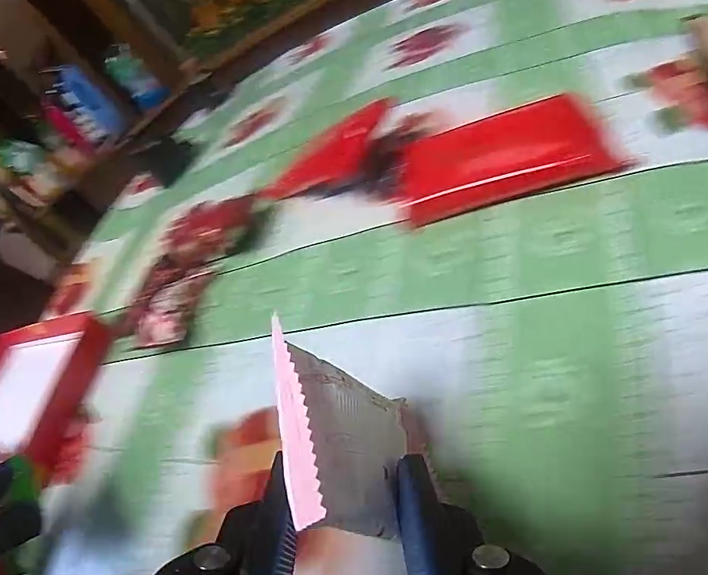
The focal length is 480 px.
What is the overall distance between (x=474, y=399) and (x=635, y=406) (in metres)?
0.053

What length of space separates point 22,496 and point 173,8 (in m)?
1.590

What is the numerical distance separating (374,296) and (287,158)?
206 millimetres

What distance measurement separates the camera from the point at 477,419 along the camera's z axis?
0.474ft

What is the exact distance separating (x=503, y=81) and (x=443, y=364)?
0.209 metres

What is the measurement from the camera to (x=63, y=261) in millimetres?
2230

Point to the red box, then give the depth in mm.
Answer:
(37,384), 368 mm

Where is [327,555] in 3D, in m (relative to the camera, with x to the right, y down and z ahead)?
(-0.009, 0.086, 0.137)

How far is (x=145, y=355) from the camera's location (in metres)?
0.292

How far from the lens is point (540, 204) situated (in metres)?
0.192

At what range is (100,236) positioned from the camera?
56.4 cm

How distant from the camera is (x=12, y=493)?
182 mm

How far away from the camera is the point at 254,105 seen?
1.843 ft

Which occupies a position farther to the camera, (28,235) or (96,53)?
(28,235)

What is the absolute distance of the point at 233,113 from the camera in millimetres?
589

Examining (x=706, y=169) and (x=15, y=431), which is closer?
(x=706, y=169)

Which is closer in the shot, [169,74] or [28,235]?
[169,74]

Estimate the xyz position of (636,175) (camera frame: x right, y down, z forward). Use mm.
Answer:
(117, -50, 172)
